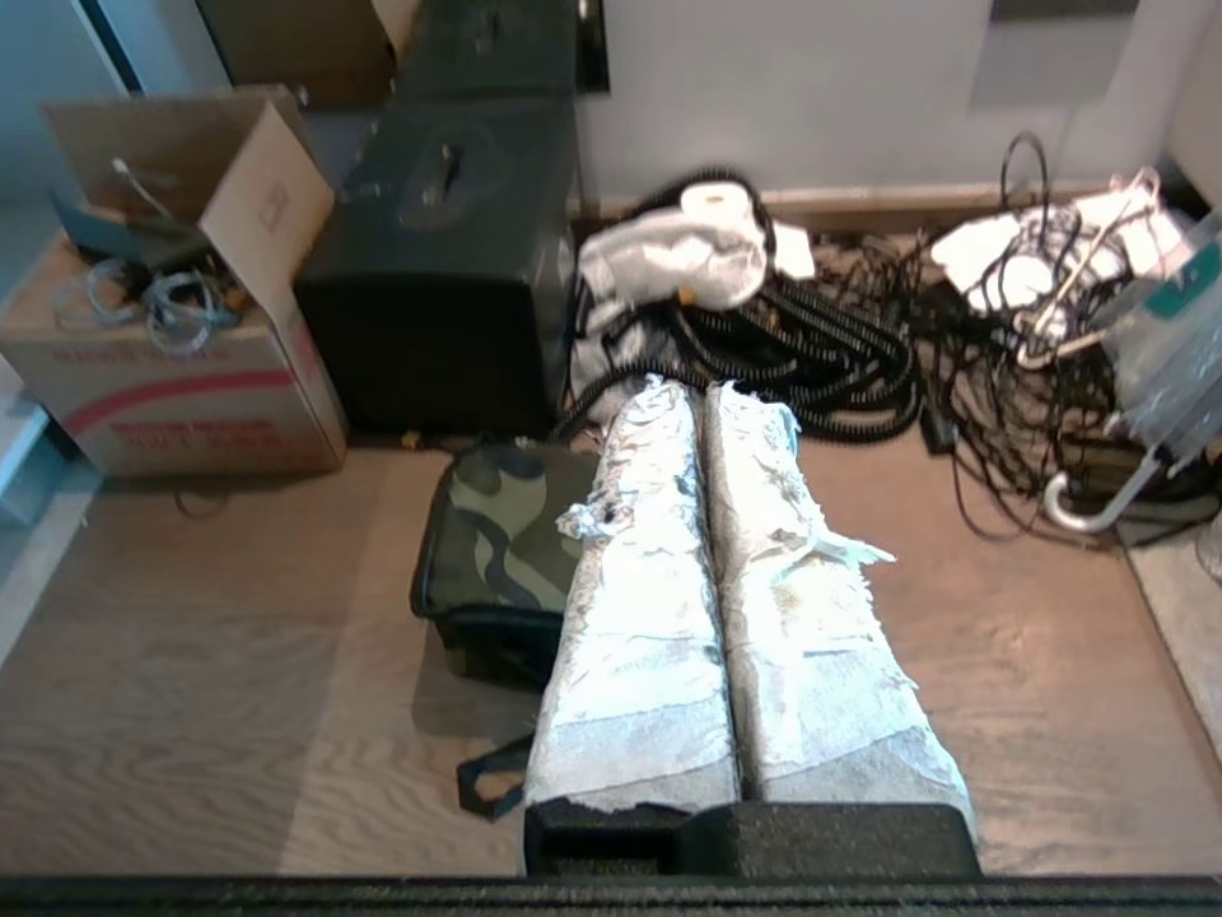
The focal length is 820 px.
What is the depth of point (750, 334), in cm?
103.6
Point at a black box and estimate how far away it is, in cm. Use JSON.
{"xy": [433, 284], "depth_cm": 83.2}
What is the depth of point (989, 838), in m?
0.699
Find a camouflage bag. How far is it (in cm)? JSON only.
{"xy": [495, 571], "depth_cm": 69.1}
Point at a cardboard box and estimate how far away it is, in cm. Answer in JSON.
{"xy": [229, 409], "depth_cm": 91.1}
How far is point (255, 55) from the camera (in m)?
1.110
